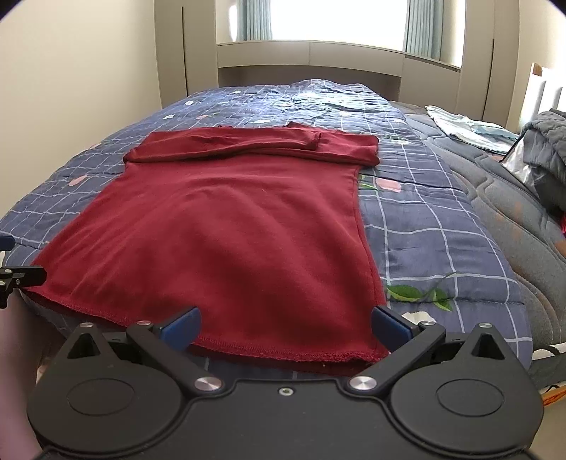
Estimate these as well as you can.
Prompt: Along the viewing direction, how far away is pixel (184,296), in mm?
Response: 190

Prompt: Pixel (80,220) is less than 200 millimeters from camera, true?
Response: no

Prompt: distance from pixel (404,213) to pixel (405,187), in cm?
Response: 9.3

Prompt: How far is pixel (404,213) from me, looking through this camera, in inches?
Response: 11.5

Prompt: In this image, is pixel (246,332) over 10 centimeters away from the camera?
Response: yes

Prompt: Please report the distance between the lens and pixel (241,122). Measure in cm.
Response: 65.2

